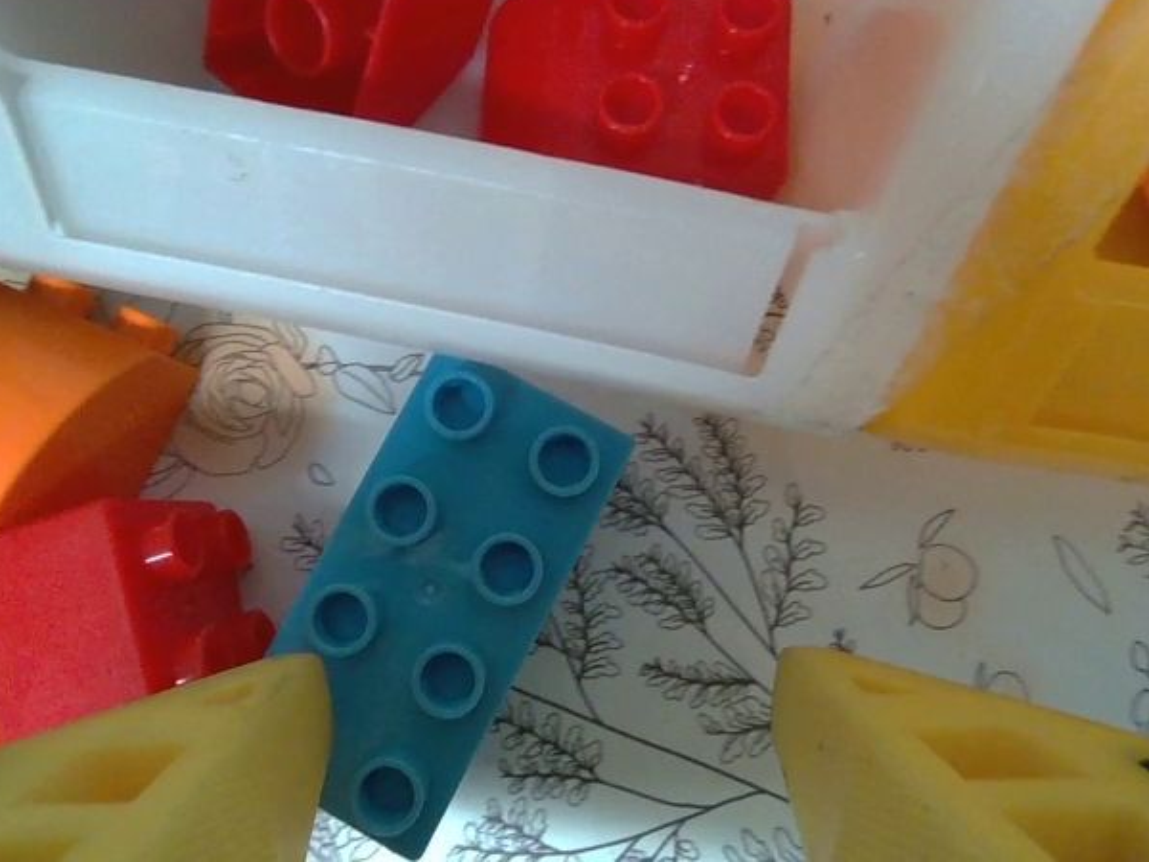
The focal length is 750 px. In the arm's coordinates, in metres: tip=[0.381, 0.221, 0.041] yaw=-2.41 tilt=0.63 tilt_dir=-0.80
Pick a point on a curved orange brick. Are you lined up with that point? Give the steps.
Curved orange brick: at (41, 403)
Spot straight below the gripper: (555, 656)
Gap right in the picture ≈ -0.067 m
Gap up in the picture ≈ 0.037 m
Picture right, in the arm's axes = (cos(yaw), sin(yaw)) = (cos(-2.41), sin(-2.41)) = (-0.744, -0.668)
Picture up, in the arm's axes = (-sin(yaw), cos(yaw)) = (0.668, -0.744)
Move = gap right × picture right + gap up × picture up = -0.067 × (-0.744, -0.668) + 0.037 × (0.668, -0.744) = (0.075, 0.017) m
New position = tip + move = (0.381, 0.221) + (0.075, 0.017) = (0.456, 0.238) m
Length of the move = √(0.075² + 0.017²) = 0.077 m
Lined up (within 0.02 m)? 0.077 ≥ 0.02, so no
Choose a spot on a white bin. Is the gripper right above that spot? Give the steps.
White bin: at (405, 192)
Spot straight below the gripper: (555, 656)
Gap right in the picture ≈ -0.015 m
Gap up in the picture ≈ 0.058 m
Picture right, in the arm's axes = (cos(yaw), sin(yaw)) = (cos(-2.41), sin(-2.41)) = (-0.744, -0.668)
Picture up, in the arm's axes = (-sin(yaw), cos(yaw)) = (0.668, -0.744)
Move = gap right × picture right + gap up × picture up = -0.015 × (-0.744, -0.668) + 0.058 × (0.668, -0.744) = (0.050, -0.033) m
New position = tip + move = (0.381, 0.221) + (0.050, -0.033) = (0.431, 0.188) m
Length of the move = √(0.050² + (-0.033)²) = 0.060 m
Lined up (within 0.02 m)? 0.060 ≥ 0.02, so no
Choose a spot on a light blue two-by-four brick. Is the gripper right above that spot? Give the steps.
Light blue two-by-four brick: at (443, 604)
Spot straight below the gripper: (555, 656)
Gap right in the picture ≈ -0.014 m
Gap up in the picture ≈ 0.010 m
Picture right, in the arm's axes = (cos(yaw), sin(yaw)) = (cos(-2.41), sin(-2.41)) = (-0.744, -0.668)
Picture up, in the arm's axes = (-sin(yaw), cos(yaw)) = (0.668, -0.744)
Move = gap right × picture right + gap up × picture up = -0.014 × (-0.744, -0.668) + 0.010 × (0.668, -0.744) = (0.017, 0.002) m
New position = tip + move = (0.381, 0.221) + (0.017, 0.002) = (0.398, 0.223) m
Length of the move = √(0.017² + 0.002²) = 0.017 m
Lined up (within 0.02 m)? 0.017 < 0.02, so yes
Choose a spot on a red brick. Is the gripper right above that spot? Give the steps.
Red brick: at (98, 604)
Spot straight below the gripper: (555, 656)
Gap right in the picture ≈ -0.057 m
Gap up in the picture ≈ 0.010 m
Picture right, in the arm's axes = (cos(yaw), sin(yaw)) = (cos(-2.41), sin(-2.41)) = (-0.744, -0.668)
Picture up, in the arm's axes = (-sin(yaw), cos(yaw)) = (0.668, -0.744)
Move = gap right × picture right + gap up × picture up = -0.057 × (-0.744, -0.668) + 0.010 × (0.668, -0.744) = (0.049, 0.031) m
New position = tip + move = (0.381, 0.221) + (0.049, 0.031) = (0.430, 0.252) m
Length of the move = √(0.049² + 0.031²) = 0.058 m
Lined up (within 0.02 m)? 0.058 ≥ 0.02, so no
